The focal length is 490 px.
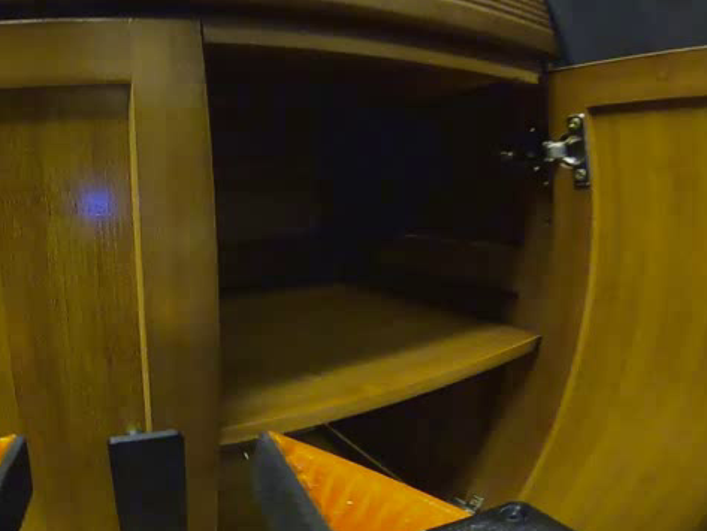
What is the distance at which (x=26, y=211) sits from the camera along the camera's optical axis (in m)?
0.149

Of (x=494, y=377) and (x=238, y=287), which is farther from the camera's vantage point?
(x=238, y=287)

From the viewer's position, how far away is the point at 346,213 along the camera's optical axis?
1.880 feet

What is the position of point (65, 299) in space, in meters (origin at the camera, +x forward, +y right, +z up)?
(0.165, -0.113, -0.018)

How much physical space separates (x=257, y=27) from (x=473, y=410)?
1.318 feet

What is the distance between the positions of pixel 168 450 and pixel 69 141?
0.492ft

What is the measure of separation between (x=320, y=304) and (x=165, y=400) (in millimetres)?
284

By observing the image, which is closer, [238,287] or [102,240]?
[102,240]

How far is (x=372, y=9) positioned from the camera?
21.5cm

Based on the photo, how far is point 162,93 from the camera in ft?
0.563

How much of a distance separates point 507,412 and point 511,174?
0.721ft

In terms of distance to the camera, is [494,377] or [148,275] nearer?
[148,275]

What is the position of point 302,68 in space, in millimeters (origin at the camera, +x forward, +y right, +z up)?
(264, -23, 132)

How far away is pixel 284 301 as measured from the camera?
483mm

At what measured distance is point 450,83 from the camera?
12.62 inches

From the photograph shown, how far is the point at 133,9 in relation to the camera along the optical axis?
15.8 centimetres

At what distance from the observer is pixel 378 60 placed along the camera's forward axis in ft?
0.805

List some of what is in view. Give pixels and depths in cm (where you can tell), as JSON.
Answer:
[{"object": "slim dark rectangular handle", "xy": [147, 515]}, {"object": "plain wooden inner shelf", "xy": [350, 352], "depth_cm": 34.2}, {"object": "metal hinge", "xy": [562, 151]}]
